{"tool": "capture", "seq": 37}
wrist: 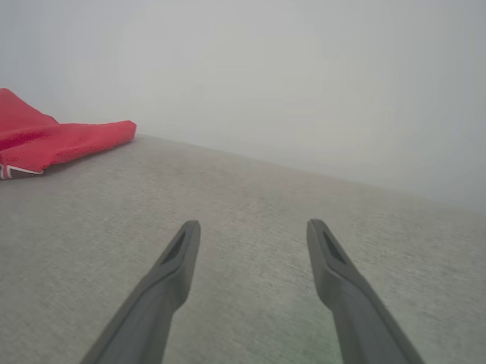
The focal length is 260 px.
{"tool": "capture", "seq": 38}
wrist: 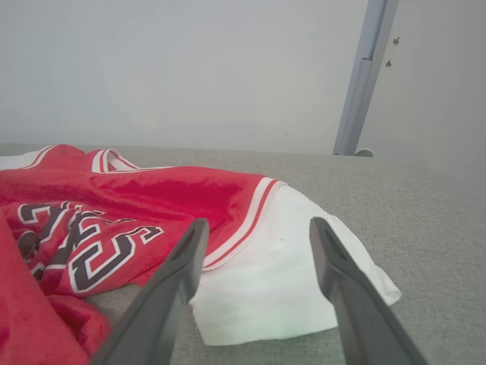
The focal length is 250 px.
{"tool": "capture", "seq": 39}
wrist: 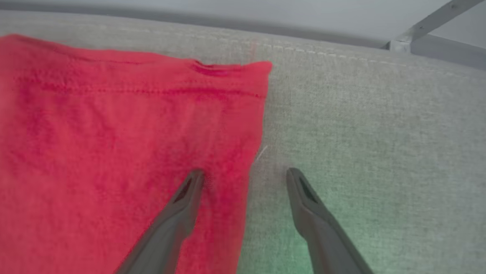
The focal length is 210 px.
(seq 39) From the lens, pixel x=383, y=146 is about 14 centimetres away.
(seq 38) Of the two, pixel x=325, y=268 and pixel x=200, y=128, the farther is pixel x=200, y=128.
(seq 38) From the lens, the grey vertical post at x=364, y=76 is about 46 centimetres away.
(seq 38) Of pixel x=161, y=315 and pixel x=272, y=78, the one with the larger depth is pixel x=272, y=78.
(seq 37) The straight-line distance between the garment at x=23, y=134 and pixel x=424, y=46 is 51 centimetres.
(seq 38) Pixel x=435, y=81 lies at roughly 46 centimetres from the camera.
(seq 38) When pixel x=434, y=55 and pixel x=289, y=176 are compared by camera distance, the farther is pixel x=434, y=55.
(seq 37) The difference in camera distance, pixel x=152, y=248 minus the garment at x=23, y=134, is -11 centimetres.
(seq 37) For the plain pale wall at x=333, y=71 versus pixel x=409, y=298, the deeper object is the plain pale wall at x=333, y=71.
